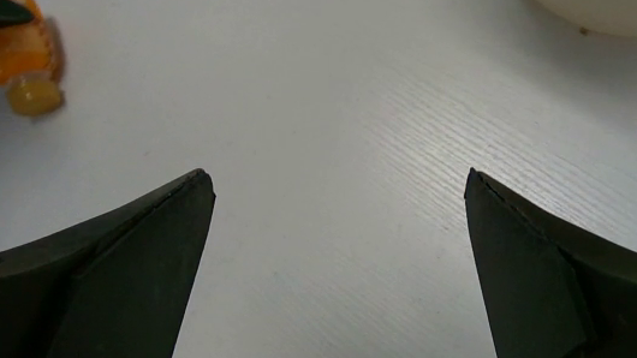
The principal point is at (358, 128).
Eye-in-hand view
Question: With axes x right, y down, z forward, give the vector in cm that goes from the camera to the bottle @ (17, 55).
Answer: (-31.1, -6.6, 42.5)

